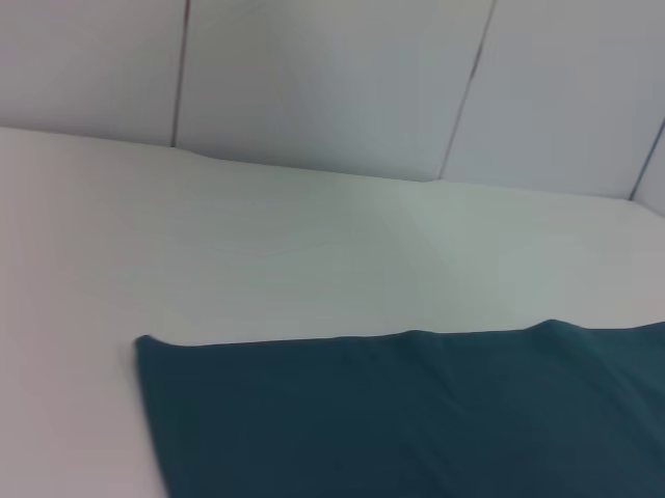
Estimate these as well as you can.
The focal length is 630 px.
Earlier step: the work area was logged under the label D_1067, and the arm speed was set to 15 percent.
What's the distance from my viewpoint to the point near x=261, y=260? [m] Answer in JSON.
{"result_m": 0.591}

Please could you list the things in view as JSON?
["dark teal fabric", "pale flat surface", "light grey panelled backdrop"]

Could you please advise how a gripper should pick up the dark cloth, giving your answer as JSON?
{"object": "dark teal cloth", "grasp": "pinch a raised fold or the edge gently", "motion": "lift slowly so that the fabric does not snag or bunch up", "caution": "avoid pressing hard against the surface underneath"}

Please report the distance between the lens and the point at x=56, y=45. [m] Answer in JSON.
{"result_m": 0.737}

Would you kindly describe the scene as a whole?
A dark teal piece of fabric lies on a plain, pale surface, with a few soft folds along its upper edge. Behind the surface is a light grey backdrop divided by dark, slanting lines. The scene is otherwise bare.

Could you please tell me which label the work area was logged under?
D_1067

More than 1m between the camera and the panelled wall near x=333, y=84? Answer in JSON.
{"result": false}

